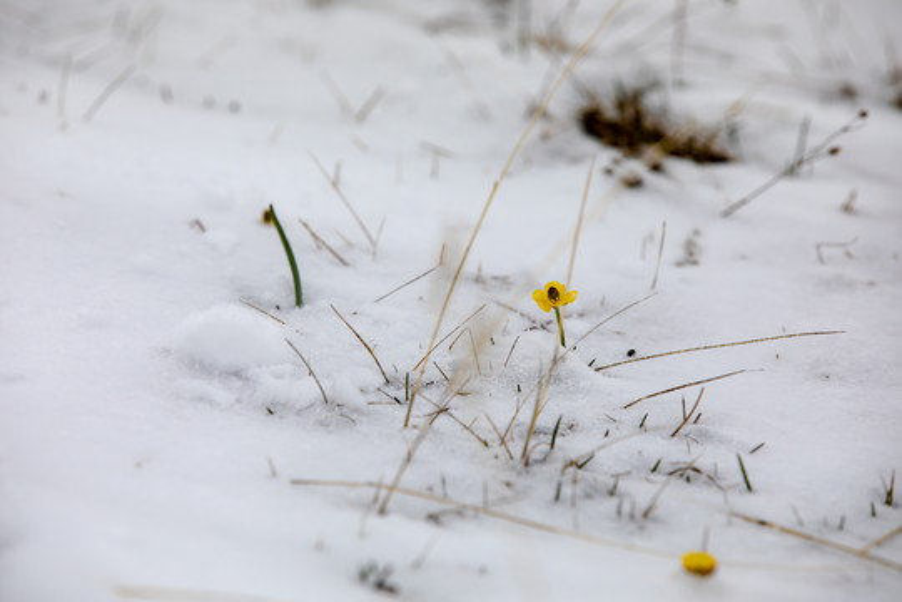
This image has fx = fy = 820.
What's the front-to-back distance from the dry grass blade @ 486,512 to the flower stem @ 291,260, relative to the camera? A rough figure will do. 4 inches
Tell me the distance from the camera to the brown plant clump @ 647,131. A rough figure will do. 28 inches
Which one is less deep in the scene, the point at 804,350 or the point at 67,420? the point at 67,420
Can you estimate how far the dry grass blade @ 486,512 is from the brown plant clump @ 647,131? A rough figure will do. 18 inches
The point at 481,249 closer than 40 inches to the lens? yes
